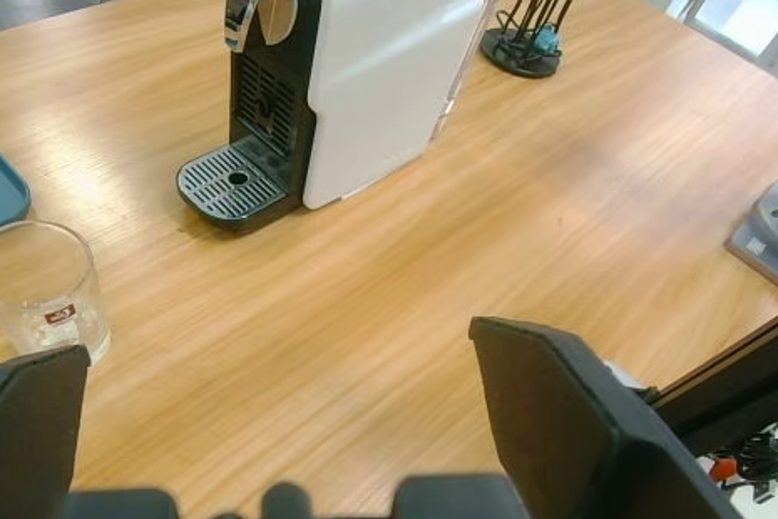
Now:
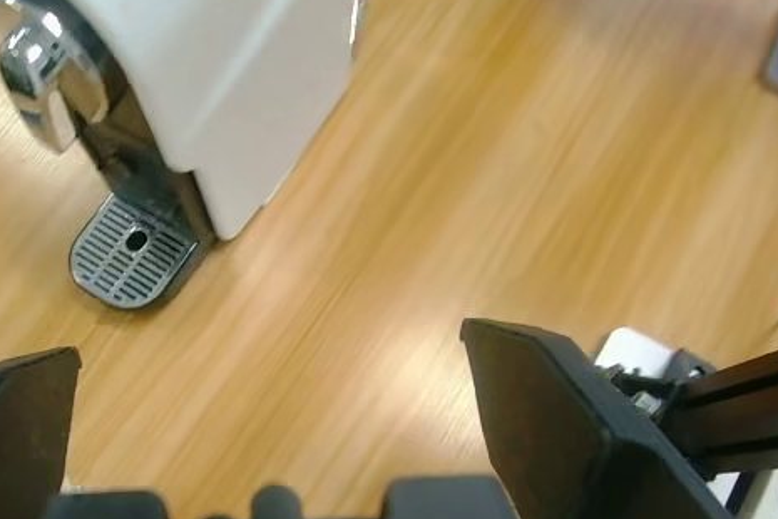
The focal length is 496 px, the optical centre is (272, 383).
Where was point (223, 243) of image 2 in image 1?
[304, 210]
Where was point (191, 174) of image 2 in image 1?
[316, 119]
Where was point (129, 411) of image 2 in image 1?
[183, 297]
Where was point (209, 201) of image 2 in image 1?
[312, 161]
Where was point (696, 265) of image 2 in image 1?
[666, 344]
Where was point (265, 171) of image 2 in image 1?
[354, 167]
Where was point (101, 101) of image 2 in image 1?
[289, 25]
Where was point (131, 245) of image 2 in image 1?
[232, 179]
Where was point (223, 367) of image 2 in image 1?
[275, 292]
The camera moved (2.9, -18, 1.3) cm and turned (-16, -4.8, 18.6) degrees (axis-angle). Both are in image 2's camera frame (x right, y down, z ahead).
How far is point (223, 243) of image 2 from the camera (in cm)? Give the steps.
In image 1: (304, 210)
Lens distortion: small
Corrected for the turn = (304, 210) rotated by (16, 4.8, -18.6) degrees = (263, 25)
Disparity in y = 25 - 243 = -218 px
Pixels from centre = 25 - 383 = -358 px
Depth = (focal length × move down - pixels from centre × move ahead) / disparity = (496 × (-18) - (-358) × 1.3) / (-218) = (-8928 - (-465.4)) / (-218) = -8462.6 / (-218) = 38.8 cm
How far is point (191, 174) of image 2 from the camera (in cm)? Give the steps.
In image 1: (316, 119)
Lens distortion: small
Corrected for the turn = (316, 119) rotated by (16, 4.8, -18.6) degrees = (239, -104)
Disparity in y = -104 - 174 = -278 px
Pixels from centre = -104 - 383 = -487 px
Depth = (focal length × move down - pixels from centre × move ahead) / disparity = (496 × (-18) - (-487) × 1.3) / (-278) = (-8928 - (-633.1)) / (-278) = -8294.9 / (-278) = 29.8 cm
